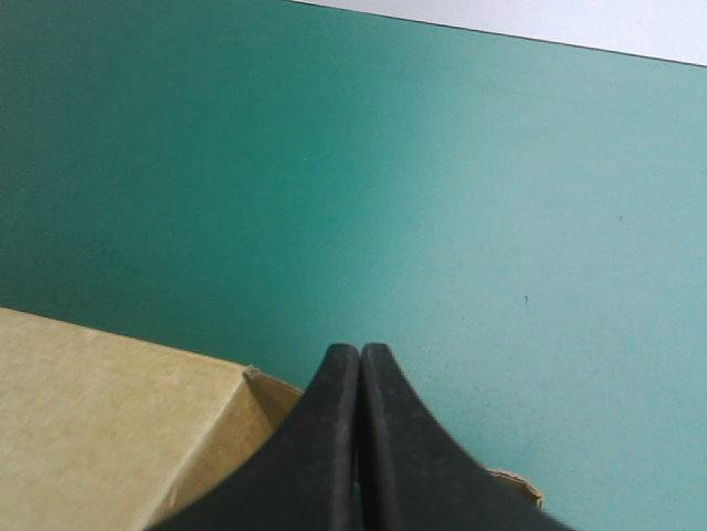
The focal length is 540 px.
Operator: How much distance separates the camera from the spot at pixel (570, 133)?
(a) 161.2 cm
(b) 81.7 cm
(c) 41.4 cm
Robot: c
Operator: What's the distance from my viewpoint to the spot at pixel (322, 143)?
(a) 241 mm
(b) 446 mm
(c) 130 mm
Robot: b
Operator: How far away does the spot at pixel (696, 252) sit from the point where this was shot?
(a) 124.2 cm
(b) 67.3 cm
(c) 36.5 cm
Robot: c
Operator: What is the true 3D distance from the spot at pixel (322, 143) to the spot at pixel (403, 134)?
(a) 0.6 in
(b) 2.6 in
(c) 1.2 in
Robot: b
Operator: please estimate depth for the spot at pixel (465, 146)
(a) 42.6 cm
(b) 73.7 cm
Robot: a
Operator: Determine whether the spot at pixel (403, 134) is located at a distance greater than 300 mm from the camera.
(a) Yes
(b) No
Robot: a
